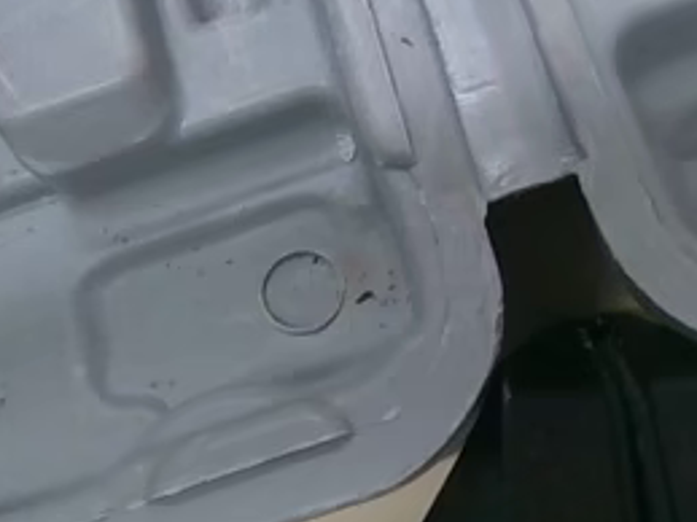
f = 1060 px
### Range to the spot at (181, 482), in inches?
3.3in or so.

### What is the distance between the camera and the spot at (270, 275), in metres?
Its depth is about 0.101m.

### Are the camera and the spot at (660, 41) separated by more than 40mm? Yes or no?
Yes.

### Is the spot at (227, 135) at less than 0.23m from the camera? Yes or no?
Yes.

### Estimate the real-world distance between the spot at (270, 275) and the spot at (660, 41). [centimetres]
It's about 4.2cm.

